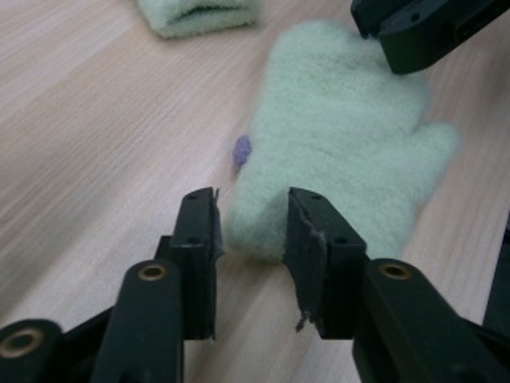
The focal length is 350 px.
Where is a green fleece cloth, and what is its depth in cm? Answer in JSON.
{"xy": [345, 146], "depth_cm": 12.2}
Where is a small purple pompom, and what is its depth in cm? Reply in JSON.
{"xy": [243, 147], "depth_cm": 12.9}
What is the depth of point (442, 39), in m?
0.119
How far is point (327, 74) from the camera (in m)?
0.136
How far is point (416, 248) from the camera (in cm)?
13.1
